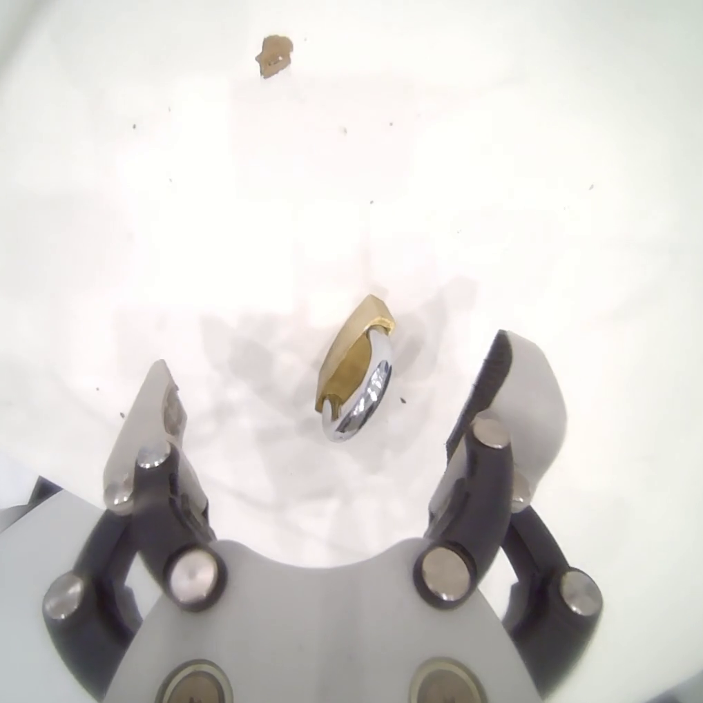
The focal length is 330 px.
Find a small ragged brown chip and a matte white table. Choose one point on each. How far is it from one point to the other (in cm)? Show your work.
Small ragged brown chip: at (276, 56), depth: about 11.2 cm
Matte white table: at (516, 171), depth: about 12.5 cm
Offset in the image plane: about 9.6 cm
Depth offset = 12.5 - 11.2 = 1.3 cm
Distance = sqrt(offset in the image plane^2 + depth offset^2) = sqrt(9.6^2 + 1.3^2) = 9.7 cm
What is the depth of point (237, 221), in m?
0.133
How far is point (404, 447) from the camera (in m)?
0.170
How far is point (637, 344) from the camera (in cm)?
14.8
